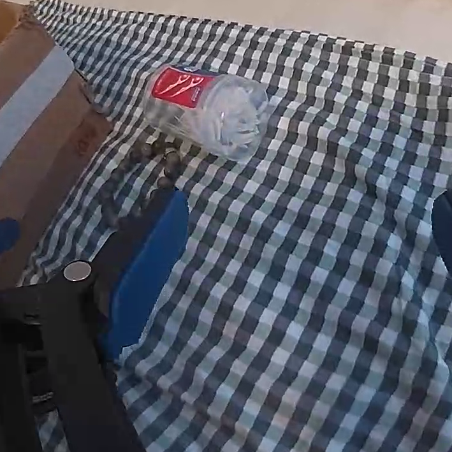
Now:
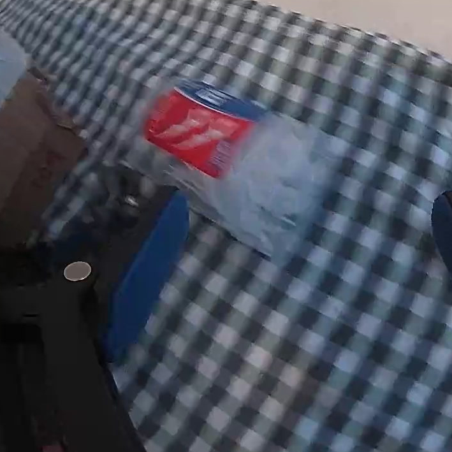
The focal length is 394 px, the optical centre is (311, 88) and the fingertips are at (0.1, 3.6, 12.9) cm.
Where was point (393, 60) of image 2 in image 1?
[329, 49]
